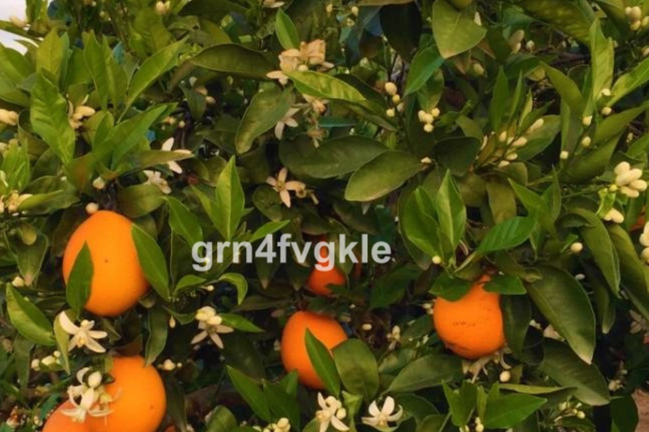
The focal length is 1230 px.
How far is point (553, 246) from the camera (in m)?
1.03
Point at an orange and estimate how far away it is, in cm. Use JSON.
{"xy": [107, 263], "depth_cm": 104.1}
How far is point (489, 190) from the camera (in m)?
1.07
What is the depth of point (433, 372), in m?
1.06
